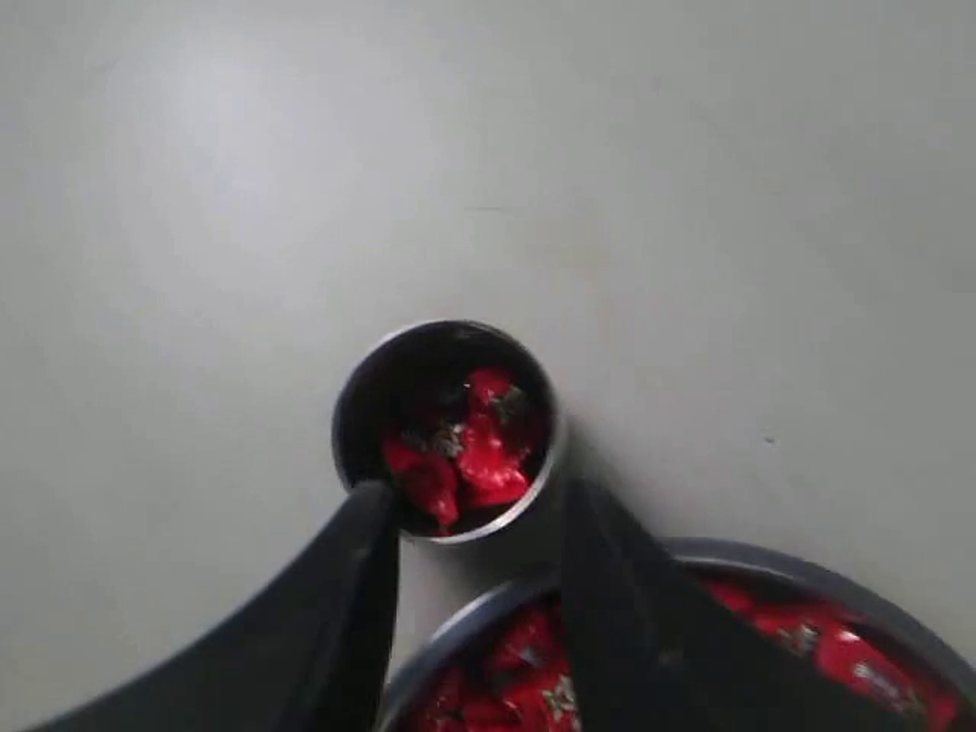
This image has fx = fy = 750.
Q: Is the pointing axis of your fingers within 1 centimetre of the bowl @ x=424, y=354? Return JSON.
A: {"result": false}
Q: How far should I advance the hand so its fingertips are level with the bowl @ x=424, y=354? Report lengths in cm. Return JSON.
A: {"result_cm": 12.0}
